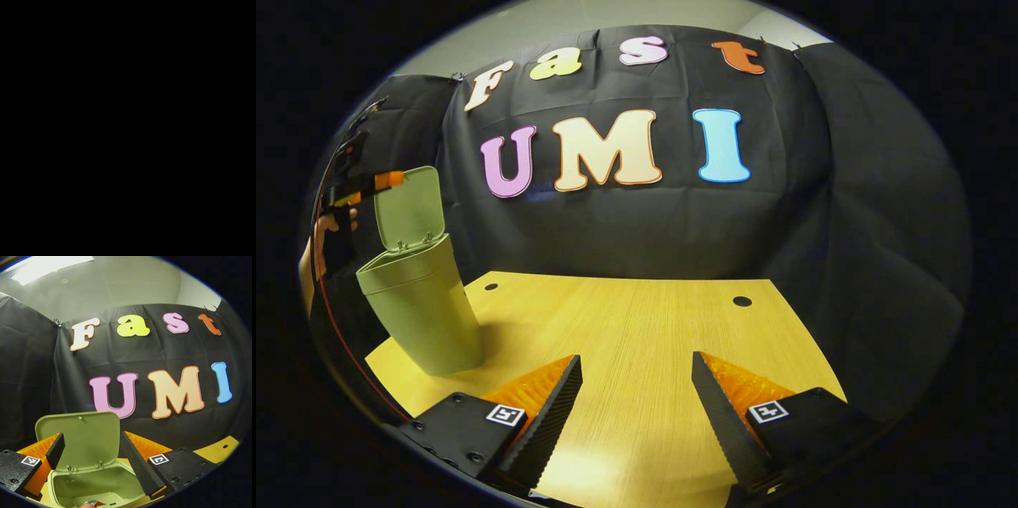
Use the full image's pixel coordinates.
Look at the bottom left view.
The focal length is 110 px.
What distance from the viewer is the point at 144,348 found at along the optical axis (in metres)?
0.656

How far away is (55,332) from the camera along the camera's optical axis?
72.5 centimetres

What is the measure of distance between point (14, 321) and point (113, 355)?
0.702 m

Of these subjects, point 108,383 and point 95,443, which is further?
point 108,383

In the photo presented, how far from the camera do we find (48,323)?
623 mm

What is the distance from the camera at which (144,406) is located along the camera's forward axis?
2.007 ft

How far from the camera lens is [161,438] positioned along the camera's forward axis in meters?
0.570

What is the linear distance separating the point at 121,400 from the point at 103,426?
414 millimetres

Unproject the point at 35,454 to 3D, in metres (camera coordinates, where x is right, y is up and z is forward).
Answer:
(-0.075, -0.079, 0.055)

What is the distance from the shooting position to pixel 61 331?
2.507 feet

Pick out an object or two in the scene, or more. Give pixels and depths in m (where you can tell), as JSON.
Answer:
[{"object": "bin", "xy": [93, 483]}, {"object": "lid", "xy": [83, 438], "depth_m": 0.203}, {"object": "pop can", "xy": [93, 503]}]

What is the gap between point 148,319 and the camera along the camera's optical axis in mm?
678

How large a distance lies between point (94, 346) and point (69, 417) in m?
0.640

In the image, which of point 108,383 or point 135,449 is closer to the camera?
point 135,449

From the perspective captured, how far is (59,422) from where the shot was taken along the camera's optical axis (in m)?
0.176

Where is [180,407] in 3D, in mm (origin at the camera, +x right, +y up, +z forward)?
(323, -161, 572)

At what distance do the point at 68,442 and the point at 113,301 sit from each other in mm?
1491

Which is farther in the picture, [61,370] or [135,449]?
[61,370]
